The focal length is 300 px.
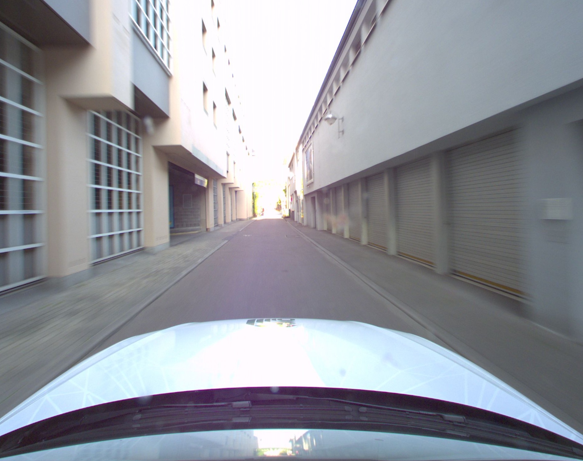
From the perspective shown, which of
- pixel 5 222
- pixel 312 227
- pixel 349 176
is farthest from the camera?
pixel 312 227

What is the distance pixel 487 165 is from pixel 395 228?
365cm

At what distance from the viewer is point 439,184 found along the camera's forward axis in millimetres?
6624

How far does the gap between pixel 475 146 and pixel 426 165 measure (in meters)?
1.74

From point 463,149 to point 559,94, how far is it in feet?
8.89

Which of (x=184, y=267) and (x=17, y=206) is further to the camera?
(x=184, y=267)

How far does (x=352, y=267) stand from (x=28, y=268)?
688 centimetres

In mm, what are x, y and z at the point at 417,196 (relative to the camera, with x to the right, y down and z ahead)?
(3234, -900, 8000)

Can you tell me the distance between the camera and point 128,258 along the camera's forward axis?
844 centimetres

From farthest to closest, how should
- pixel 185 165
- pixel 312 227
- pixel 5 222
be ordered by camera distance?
pixel 312 227 > pixel 185 165 > pixel 5 222

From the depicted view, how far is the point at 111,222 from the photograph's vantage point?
7.78 m

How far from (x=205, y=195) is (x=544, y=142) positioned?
17.9 metres

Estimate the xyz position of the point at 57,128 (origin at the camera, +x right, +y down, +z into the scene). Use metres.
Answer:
(-4.48, -1.93, 5.21)

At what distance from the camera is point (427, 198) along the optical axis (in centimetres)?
747

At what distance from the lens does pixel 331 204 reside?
17220mm

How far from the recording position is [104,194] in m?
7.26

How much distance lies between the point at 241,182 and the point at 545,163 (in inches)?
1249

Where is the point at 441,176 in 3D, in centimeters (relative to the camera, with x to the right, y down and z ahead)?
(321, -118, 665)

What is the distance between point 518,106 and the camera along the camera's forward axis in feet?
12.5

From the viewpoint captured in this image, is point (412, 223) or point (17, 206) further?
point (412, 223)

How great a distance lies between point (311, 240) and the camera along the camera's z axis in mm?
14612

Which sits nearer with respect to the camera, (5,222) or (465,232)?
(5,222)

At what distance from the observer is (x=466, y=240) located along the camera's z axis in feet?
20.3
